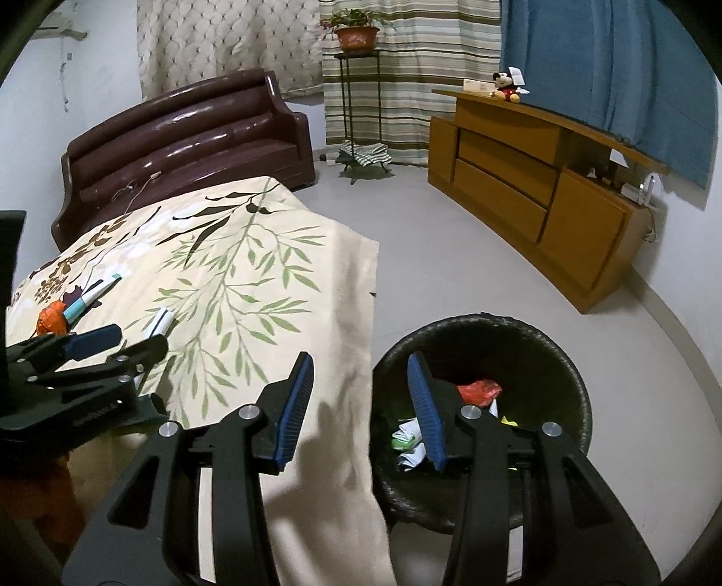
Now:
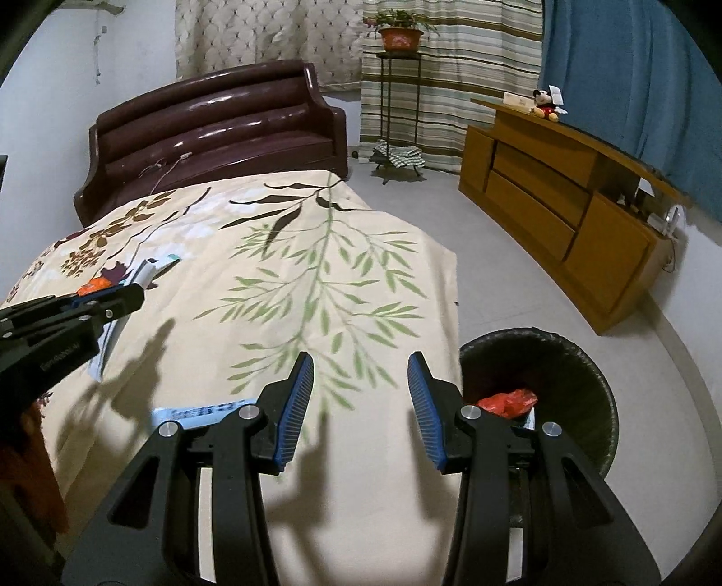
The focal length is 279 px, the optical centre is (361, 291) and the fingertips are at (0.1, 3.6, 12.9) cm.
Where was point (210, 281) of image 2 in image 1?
[139, 295]
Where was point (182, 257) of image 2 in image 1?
[123, 275]
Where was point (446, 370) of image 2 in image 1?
[332, 365]
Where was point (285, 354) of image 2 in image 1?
[184, 355]
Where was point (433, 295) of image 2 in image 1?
[329, 288]
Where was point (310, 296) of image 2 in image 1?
[212, 300]
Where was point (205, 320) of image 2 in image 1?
[132, 330]
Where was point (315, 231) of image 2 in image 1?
[233, 237]
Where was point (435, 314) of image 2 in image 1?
[326, 307]
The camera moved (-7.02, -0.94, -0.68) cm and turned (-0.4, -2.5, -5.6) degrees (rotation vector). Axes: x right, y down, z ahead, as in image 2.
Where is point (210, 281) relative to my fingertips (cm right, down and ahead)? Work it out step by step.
In image 1: (139, 295)
Lens distortion: too large to triangulate
Depth by eye: about 22.4 cm
Right of the camera: about -13.6 cm
Down from the camera: about -0.8 cm
Offset = (right, down, depth) - fingertips = (-13.6, -0.8, 22.4) - (0.1, 3.6, 12.9) = (-13.7, -4.4, 9.5) cm
If I closed now, would that point be between the fingertips? no
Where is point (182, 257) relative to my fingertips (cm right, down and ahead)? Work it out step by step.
In image 1: (123, 275)
Lens distortion: too large to triangulate
Depth by eye: about 25.2 cm
Right of the camera: about -19.0 cm
Down from the camera: about -3.6 cm
Offset = (right, down, depth) - fingertips = (-19.0, -3.6, 25.2) - (0.1, 3.6, 12.9) = (-19.1, -7.2, 12.3) cm
If I closed now, would that point be between the fingertips? no
